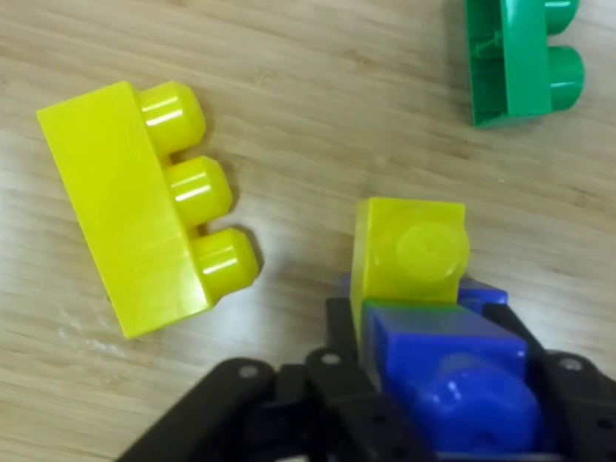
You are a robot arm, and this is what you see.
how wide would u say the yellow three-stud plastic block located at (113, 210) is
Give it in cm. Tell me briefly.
Roughly 6.0 centimeters.
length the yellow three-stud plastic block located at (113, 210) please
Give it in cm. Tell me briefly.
Probably 9.5 centimeters.
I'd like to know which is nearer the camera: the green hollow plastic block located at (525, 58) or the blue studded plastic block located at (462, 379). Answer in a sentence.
The blue studded plastic block sits closer.
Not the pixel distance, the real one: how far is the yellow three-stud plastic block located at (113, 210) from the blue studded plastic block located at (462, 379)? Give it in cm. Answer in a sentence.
I'd say 15.5 centimeters.
